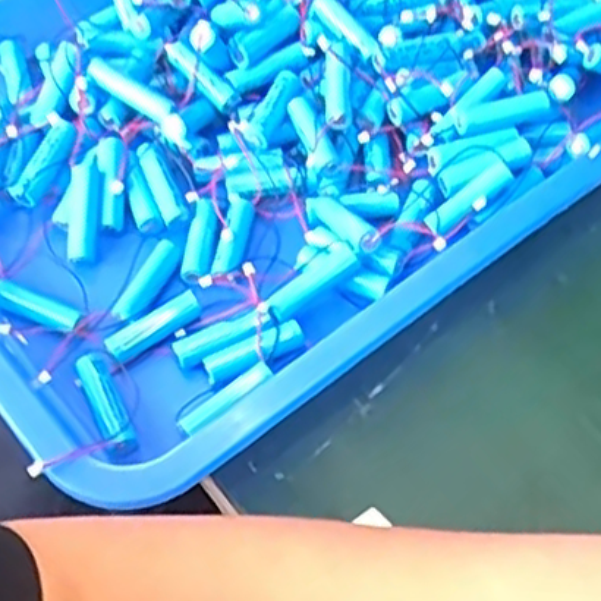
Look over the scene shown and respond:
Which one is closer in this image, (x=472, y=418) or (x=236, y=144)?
(x=472, y=418)

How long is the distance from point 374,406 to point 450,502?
57 millimetres

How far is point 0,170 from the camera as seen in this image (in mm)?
489

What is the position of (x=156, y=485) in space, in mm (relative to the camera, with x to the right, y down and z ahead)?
(-60, 77, 376)

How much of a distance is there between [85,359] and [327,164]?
0.518 feet

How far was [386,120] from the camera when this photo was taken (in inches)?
19.30

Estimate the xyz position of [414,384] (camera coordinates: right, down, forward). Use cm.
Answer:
(5.5, 4.1, 43.8)

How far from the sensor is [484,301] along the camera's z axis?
46.2 cm

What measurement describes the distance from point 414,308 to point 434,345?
40mm

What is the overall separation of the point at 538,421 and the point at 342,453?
0.095 metres

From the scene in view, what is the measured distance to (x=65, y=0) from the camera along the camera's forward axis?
54.1cm

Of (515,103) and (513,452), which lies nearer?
(513,452)

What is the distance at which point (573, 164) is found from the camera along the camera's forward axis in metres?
0.457

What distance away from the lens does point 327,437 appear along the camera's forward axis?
1.383ft

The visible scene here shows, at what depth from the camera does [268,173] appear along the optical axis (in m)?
0.487

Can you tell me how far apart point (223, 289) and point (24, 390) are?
0.349ft

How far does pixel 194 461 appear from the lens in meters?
0.379

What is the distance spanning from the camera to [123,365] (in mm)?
437

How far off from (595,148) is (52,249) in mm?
280

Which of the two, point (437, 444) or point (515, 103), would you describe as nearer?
point (437, 444)

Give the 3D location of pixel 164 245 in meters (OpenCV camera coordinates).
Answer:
(-0.068, -0.027, 0.469)
